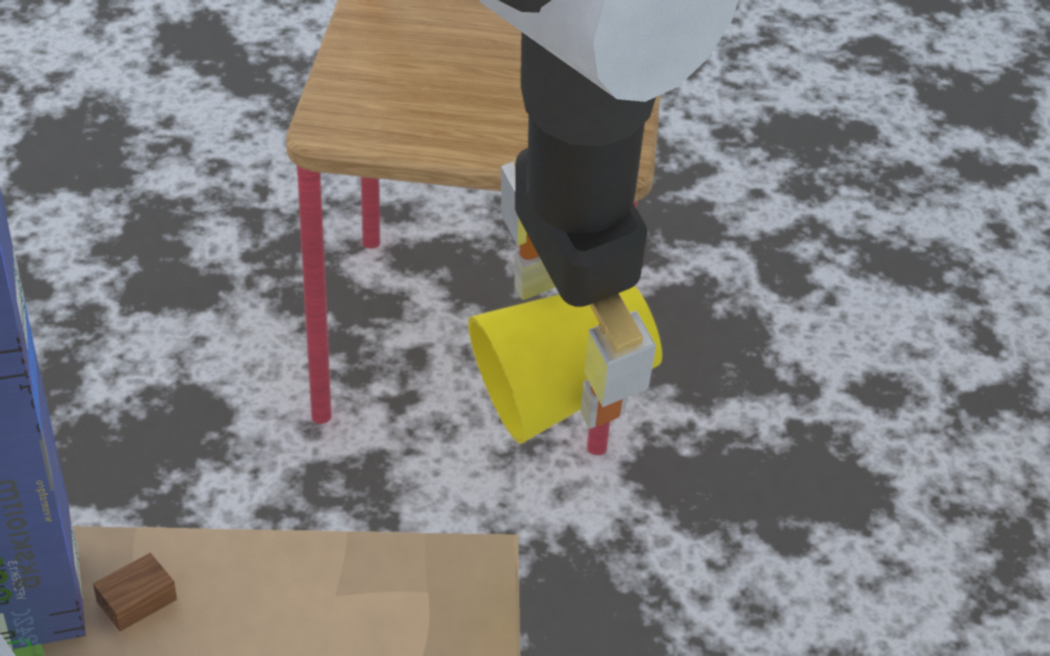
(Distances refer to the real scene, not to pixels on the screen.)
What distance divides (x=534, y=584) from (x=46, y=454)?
53.40 inches

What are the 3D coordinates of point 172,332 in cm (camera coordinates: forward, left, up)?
(231.0, 50.8, -0.7)

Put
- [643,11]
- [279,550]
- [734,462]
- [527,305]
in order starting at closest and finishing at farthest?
[643,11] → [527,305] → [279,550] → [734,462]

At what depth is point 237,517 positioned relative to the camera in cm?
206.0

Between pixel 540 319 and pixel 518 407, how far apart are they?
1.73 inches

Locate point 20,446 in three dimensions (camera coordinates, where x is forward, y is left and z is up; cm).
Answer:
(68.1, 21.4, -5.0)

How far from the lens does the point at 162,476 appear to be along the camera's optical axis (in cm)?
210.6

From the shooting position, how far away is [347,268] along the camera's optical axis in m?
2.433

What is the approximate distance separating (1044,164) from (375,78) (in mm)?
1292

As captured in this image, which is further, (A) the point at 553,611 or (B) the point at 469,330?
(A) the point at 553,611

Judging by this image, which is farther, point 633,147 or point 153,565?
point 153,565

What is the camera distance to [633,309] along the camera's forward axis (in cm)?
76.6

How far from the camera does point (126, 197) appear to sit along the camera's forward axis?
2.535m

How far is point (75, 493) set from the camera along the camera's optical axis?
2.077 metres

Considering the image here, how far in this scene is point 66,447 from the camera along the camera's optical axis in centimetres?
213.5

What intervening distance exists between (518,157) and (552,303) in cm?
11.7

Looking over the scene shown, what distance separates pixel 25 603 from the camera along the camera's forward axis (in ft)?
2.453
